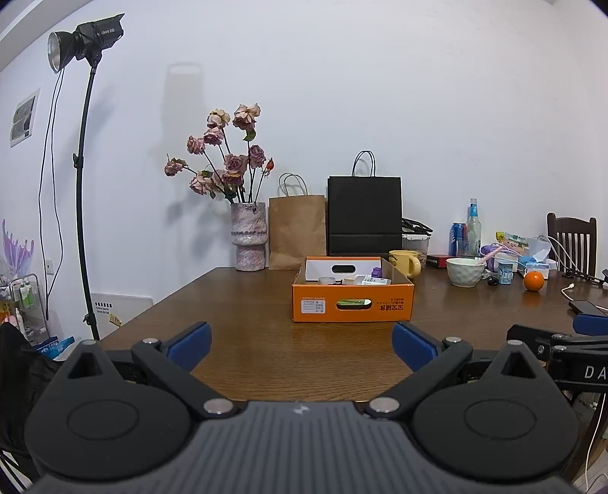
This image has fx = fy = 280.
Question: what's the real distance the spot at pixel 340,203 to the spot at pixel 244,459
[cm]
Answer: 93.9

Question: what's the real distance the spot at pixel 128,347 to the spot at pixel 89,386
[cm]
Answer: 42.2

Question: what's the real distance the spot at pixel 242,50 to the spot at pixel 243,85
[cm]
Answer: 18.8

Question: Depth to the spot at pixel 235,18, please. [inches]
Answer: 37.2

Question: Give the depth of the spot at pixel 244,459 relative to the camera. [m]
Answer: 0.042

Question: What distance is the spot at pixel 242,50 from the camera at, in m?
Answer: 0.973

